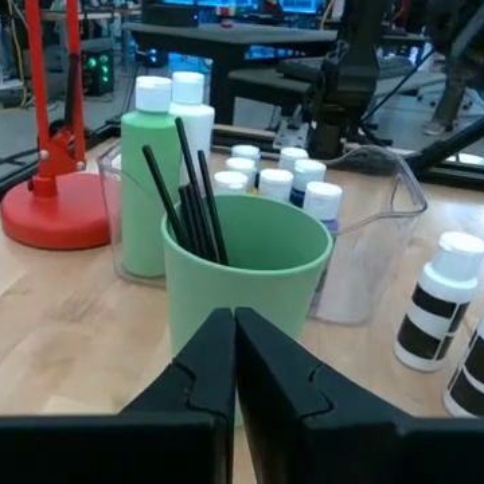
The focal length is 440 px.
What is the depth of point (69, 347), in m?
0.32
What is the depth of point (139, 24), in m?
1.29
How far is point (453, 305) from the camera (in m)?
0.28
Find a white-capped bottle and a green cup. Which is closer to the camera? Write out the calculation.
White-capped bottle: pixel (448, 281), depth: about 28.2 cm
Green cup: pixel (277, 239), depth: about 25.6 cm
Depths: 25.6 < 28.2
Closer to the camera: green cup
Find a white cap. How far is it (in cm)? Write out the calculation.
Location: (152, 85)
Edge pixels: (136, 93), (171, 95)
Span in the image = sqrt((171 - 136)^2 + (95 - 93)^2) = 35 px
Real span: about 2.6 cm
Distance = focal length * real span / span in the image = 440 * 2.6 / 35 = 32.7 cm
